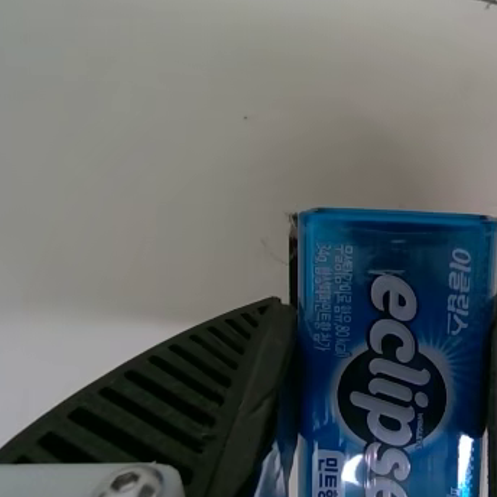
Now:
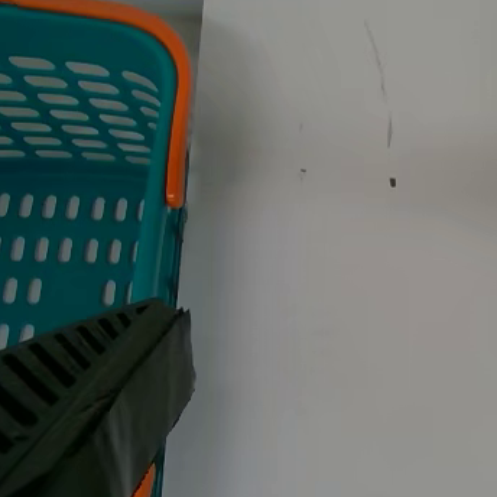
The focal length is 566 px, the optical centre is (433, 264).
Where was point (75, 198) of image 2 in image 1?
out of view
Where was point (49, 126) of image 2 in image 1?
out of view
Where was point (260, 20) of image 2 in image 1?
out of view
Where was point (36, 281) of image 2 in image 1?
out of view
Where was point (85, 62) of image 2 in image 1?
out of view
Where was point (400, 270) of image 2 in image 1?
out of view
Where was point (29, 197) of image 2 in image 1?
out of view
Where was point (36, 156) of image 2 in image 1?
out of view
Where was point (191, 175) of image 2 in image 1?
out of view
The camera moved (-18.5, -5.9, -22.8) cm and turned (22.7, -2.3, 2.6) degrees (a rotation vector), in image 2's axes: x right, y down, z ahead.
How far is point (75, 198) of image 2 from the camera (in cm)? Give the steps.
Match in image 1: out of view, so can't triangulate
Depth ≈ 46.7 cm
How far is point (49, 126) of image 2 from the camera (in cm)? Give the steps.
Match in image 1: out of view, so can't triangulate
Depth ≈ 41.2 cm
